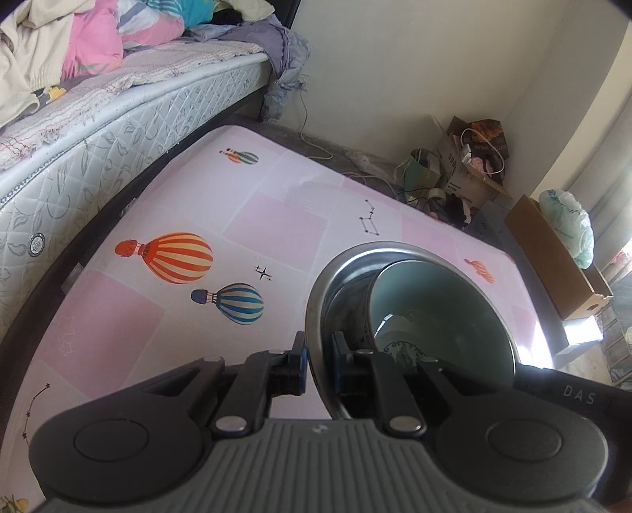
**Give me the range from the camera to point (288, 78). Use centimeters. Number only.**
114.1

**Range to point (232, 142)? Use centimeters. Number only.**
40.7

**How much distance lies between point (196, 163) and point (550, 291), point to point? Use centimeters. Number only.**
86.3

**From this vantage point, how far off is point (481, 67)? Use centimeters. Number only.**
115.5

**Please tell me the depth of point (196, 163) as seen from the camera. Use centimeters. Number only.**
35.1

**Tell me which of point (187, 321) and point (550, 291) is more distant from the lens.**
point (550, 291)

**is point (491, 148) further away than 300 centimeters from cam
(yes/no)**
no

